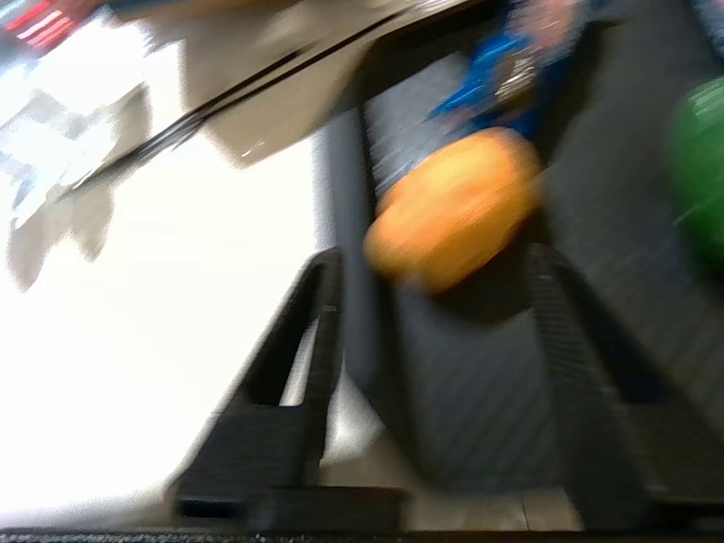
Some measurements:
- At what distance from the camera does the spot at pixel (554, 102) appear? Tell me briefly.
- It's roughly 32.2 cm from the lens.
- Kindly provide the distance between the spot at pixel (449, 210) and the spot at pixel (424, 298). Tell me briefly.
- Around 6.3 cm.
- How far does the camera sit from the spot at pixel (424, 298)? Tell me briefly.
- Approximately 30.4 cm.
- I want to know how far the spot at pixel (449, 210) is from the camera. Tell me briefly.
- Its depth is about 26.8 cm.
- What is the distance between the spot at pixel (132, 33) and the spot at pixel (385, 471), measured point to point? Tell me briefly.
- About 48.4 cm, straight-line.
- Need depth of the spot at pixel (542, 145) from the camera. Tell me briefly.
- It's roughly 31.6 cm from the lens.
